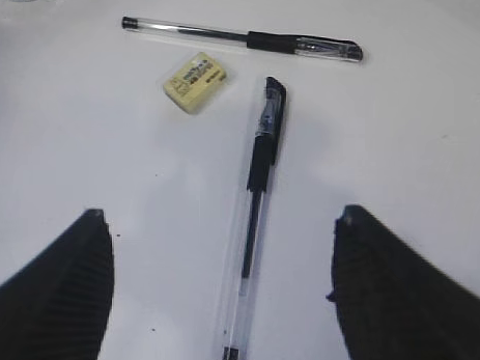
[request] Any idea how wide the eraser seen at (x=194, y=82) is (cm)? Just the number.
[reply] 2.4
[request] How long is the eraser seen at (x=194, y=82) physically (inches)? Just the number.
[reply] 1.4
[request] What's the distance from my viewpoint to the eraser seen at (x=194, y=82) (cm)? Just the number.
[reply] 29.2
